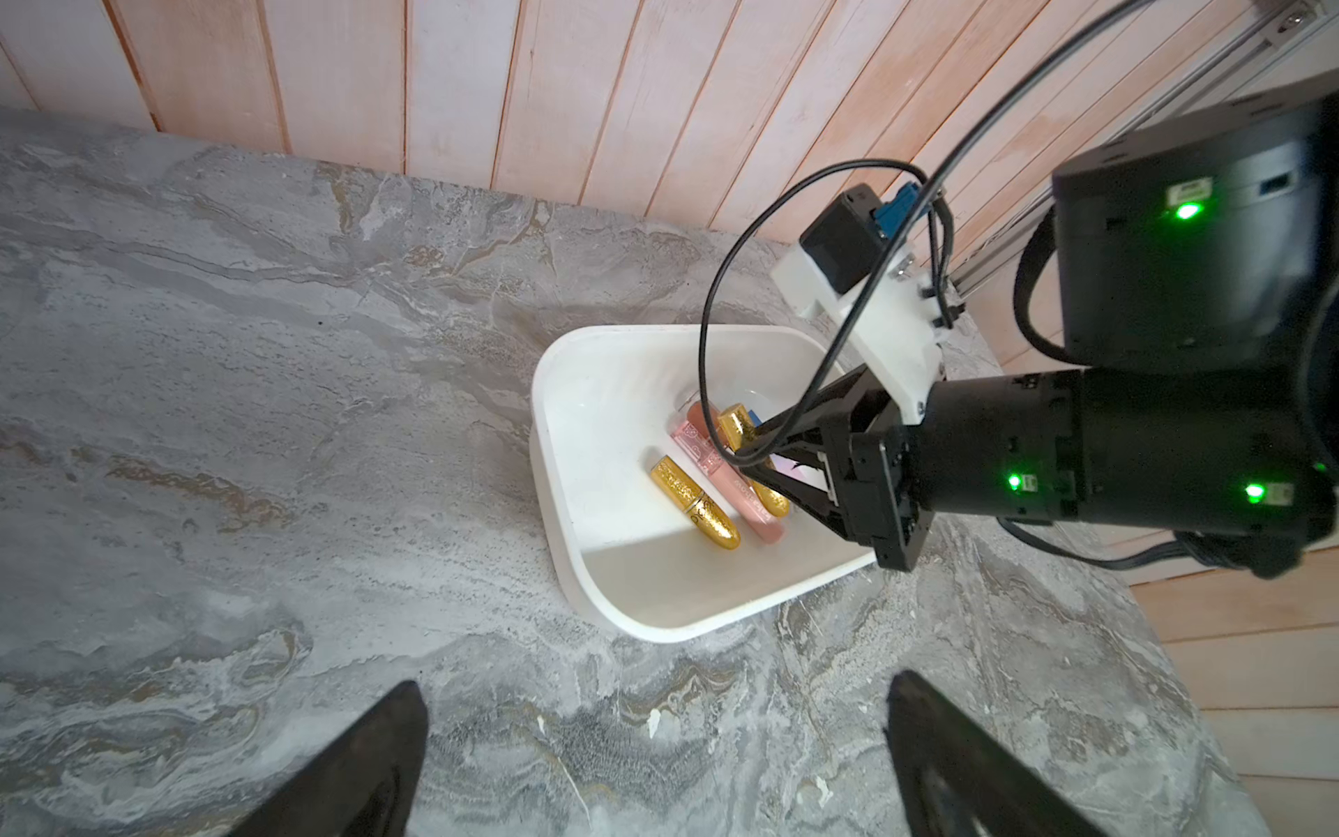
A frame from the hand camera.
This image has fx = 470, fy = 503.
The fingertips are 17.1 cm off the tabletop.
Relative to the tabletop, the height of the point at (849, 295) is 17.9 cm.
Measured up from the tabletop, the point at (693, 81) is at 10.7 cm.
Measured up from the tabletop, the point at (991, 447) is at 18.2 cm.
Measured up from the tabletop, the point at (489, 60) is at 7.9 cm.
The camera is 26.9 cm above the tabletop.
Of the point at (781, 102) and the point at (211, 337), the point at (211, 337) is lower.
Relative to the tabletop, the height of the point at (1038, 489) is 18.8 cm.
